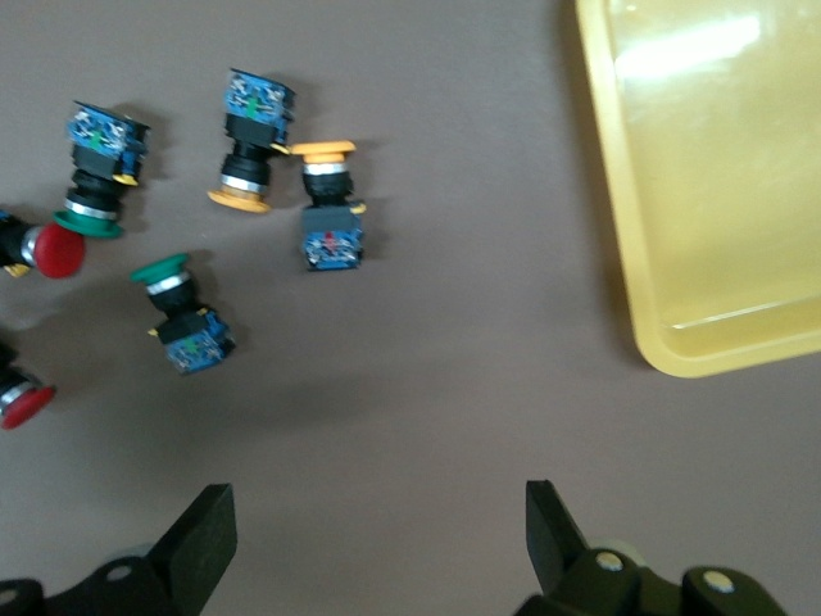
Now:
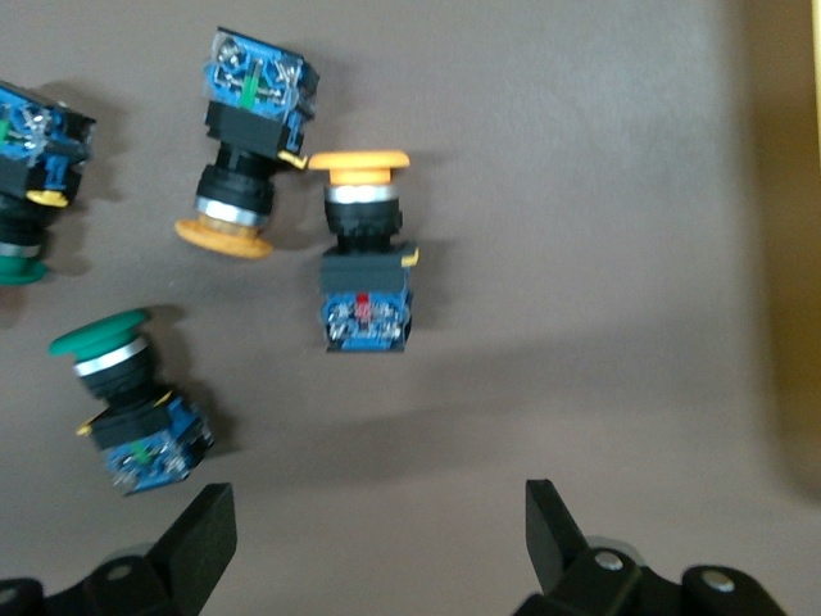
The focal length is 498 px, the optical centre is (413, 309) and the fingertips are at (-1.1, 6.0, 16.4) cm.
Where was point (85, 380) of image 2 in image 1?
[152, 297]
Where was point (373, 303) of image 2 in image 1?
[335, 237]
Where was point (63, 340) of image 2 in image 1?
[137, 273]
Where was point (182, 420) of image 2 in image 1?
[216, 326]
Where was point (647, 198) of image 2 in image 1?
[511, 164]
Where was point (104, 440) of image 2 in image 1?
[166, 338]
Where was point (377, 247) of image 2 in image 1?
[336, 202]
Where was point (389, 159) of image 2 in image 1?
[341, 146]
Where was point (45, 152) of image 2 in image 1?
[124, 150]
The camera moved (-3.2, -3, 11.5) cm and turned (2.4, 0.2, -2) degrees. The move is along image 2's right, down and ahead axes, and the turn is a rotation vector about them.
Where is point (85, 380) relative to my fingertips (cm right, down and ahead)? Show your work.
In image 1: (152, 297)
Lens distortion: small
Without the rotation = (152, 297) rotated by (-2.4, -0.2, 2) degrees = (150, 309)
Shift in y = 309 − 380 = -71 px
Pixels from centre = 309 − 309 = 0 px
Depth = (focal length × move down − pixels from centre × move ahead) ÷ shift = (498 × (-3) − 0 × 11.5) ÷ (-71) = (-1494 − 0) ÷ (-71) = -1494 ÷ (-71) = 21.0 cm
Right of the camera ≈ -14.0 cm
Down from the camera ≈ 3.0 cm
Offset = (right, down, depth) − fingertips = (-14.0, 3.0, 21.0) − (-1.1, 6.0, 16.4) = (-12.9, -3.0, 4.6) cm
Between the fingers? no
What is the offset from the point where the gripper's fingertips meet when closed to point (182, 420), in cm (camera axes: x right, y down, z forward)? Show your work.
In image 1: (216, 326)
Lens distortion: small
Without the rotation = (216, 326) rotated by (-2.4, -0.2, 2) degrees = (213, 340)
Shift in y = 340 − 420 = -80 px
Pixels from centre = 340 − 309 = 31 px
Depth = (focal length × move down − pixels from centre × move ahead) ÷ shift = (498 × (-3) − 31 × 11.5) ÷ (-80) = (-1494 − 356.5) ÷ (-80) = -1850.5 ÷ (-80) = 23.1 cm
Right of the camera = (x − centre x) × depth ÷ focal length = (182 − 413) × 23.1 ÷ 498 = -10.7 cm
Down from the camera = (y − centre y) × depth ÷ focal length = (420 − 309) × 23.1 ÷ 498 = 5.1 cm
Offset = (right, down, depth) − fingertips = (-10.7, 5.1, 23.1) − (-1.1, 6.0, 16.4) = (-9.6, -0.9, 6.7) cm
Between the fingers? no
